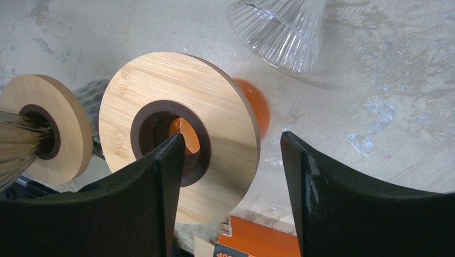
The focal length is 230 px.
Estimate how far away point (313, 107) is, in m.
0.257
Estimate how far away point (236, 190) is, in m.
0.148
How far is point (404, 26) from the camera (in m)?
0.215
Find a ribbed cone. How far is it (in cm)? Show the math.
Location: (275, 25)
Endpoints: (239, 38), (319, 38)
Span in the image = 319 - 239 = 80 px
Actual span ≈ 8.6 cm
Depth = focal length × actual span / span in the image = 230 × 8.6 / 80 = 24.7 cm
